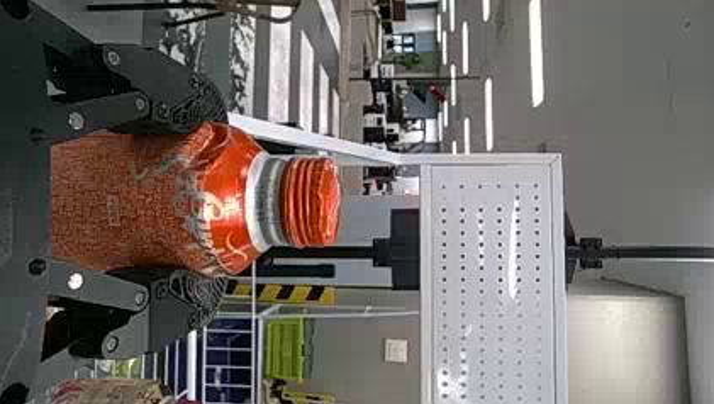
Please report the distance between the lens and the point at (611, 289). Reply in plain English.

That's 2.16 m.

Camera-to-point at (585, 162) range? Reply in plain English.

Around 2.99 m.

Next: the point at (696, 230) or the point at (496, 53), which is closer to the camera? Reply in plain English.

The point at (696, 230) sits closer.

How do the point at (294, 131) and the point at (591, 111) compare, which is closer to the camera? Reply in plain English.

The point at (294, 131) sits closer.

Between the point at (591, 111) and the point at (611, 289), what's the distance? Reply in plain English.

Looks like 1.51 m.

How far away from the viewer does the point at (606, 123) sit? Reply in plain English.

Depth: 2.71 m.

How distant is the point at (294, 131) from the point at (696, 230)? Reply in plain English.

Around 2.42 m.

Taking depth into account, what's the distance between the point at (606, 123) and the point at (585, 162)? Reply in plain English.

Roughly 0.39 m.

